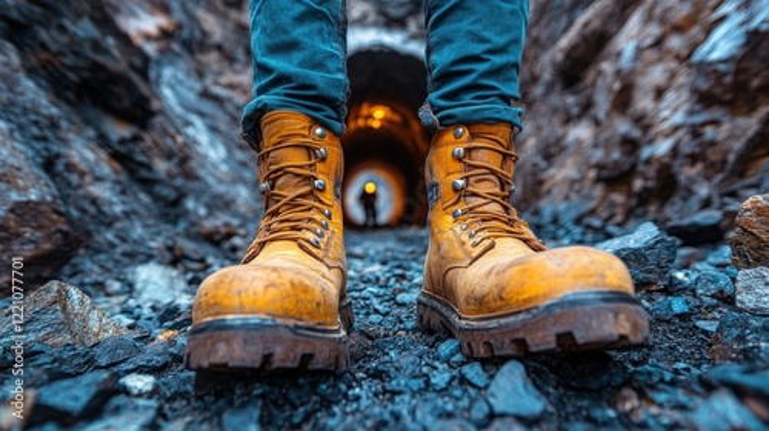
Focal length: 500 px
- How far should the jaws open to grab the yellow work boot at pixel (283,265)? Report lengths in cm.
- 10.9 centimeters
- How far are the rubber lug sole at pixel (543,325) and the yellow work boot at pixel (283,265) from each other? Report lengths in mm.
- 214 millimeters
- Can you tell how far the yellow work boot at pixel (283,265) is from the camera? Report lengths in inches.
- 16.7 inches
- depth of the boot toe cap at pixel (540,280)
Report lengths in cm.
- 38.8 centimeters
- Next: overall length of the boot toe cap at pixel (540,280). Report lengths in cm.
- 13.3 centimeters
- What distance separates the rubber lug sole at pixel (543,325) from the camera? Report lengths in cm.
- 37.5 centimeters
